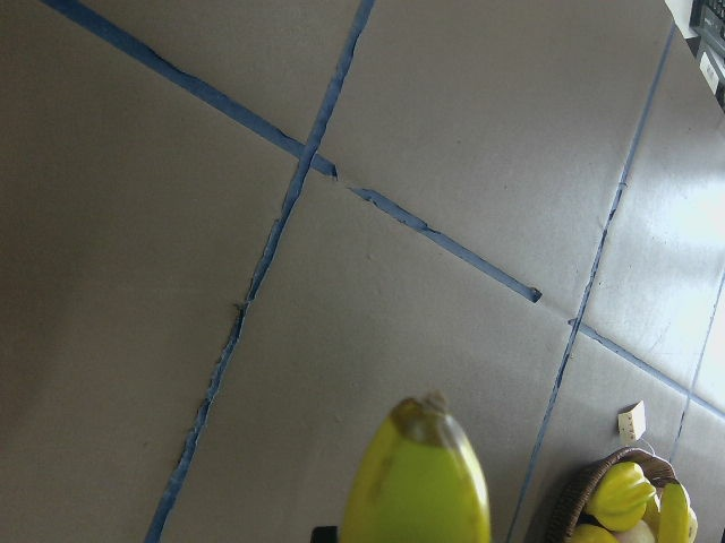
At what distance from the camera does point (218,428) appear? No need to be exact.

Close to 34cm.

please estimate depth for point (650,501)
No need to be exact.

That's 63cm.

the camera and point (348,387) more than 30cm apart? Return a boolean.

True

When you look at this photo, can you tell me which of the two, point (284,151) or point (563,35), is positioned farther away from the camera that took it?

Point (563,35) is deeper.

